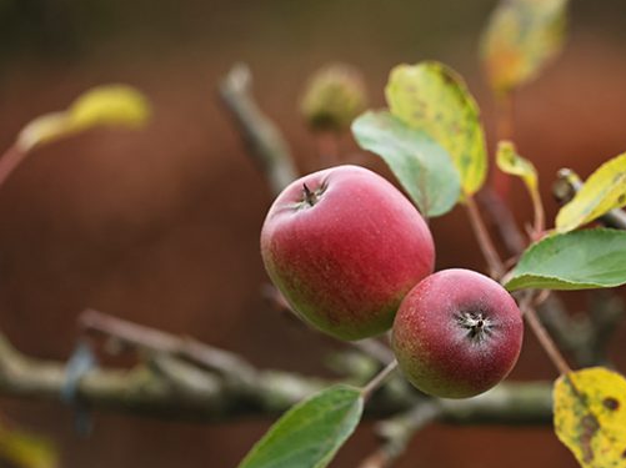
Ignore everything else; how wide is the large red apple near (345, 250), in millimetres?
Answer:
51 millimetres
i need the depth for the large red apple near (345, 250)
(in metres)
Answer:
0.476 metres
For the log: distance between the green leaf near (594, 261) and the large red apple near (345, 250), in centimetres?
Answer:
7.8 centimetres
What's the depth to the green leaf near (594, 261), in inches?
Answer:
19.7 inches
